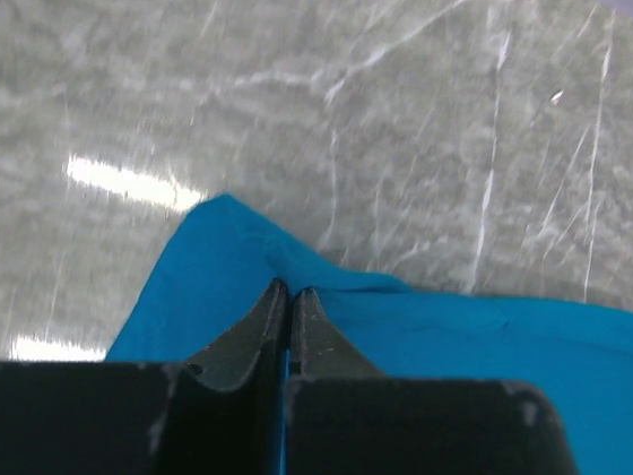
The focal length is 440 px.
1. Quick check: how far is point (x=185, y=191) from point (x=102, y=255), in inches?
2.6 inches
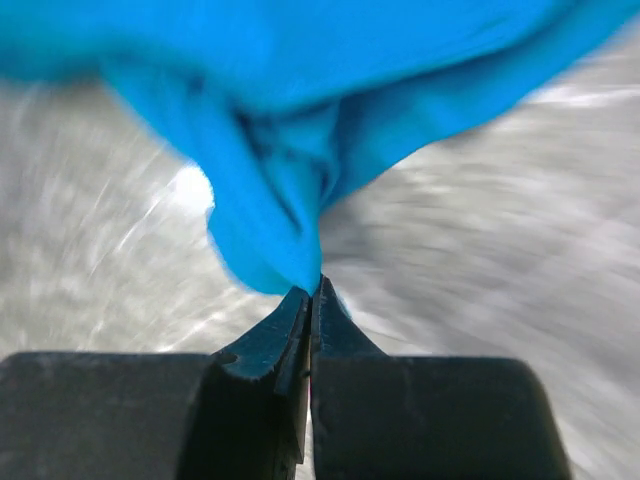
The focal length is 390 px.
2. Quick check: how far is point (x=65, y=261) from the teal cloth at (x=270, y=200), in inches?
6.5 inches
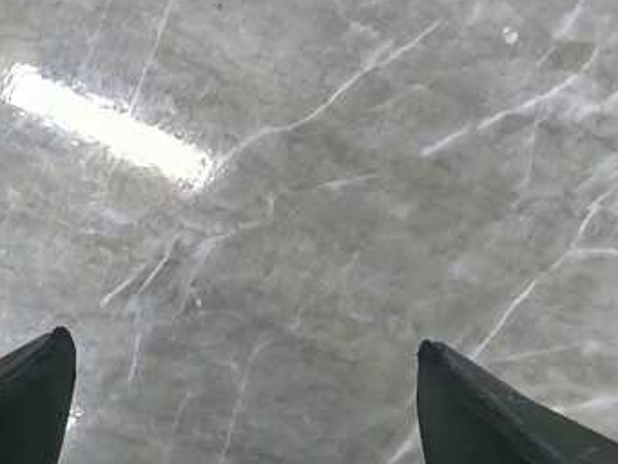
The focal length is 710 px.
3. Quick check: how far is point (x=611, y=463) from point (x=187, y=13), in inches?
9.9 inches
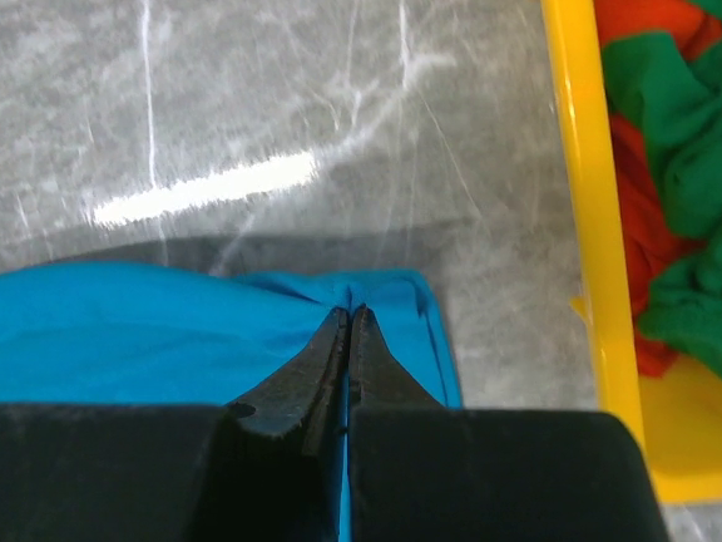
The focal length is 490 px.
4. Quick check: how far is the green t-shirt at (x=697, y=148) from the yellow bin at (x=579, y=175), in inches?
1.7 inches
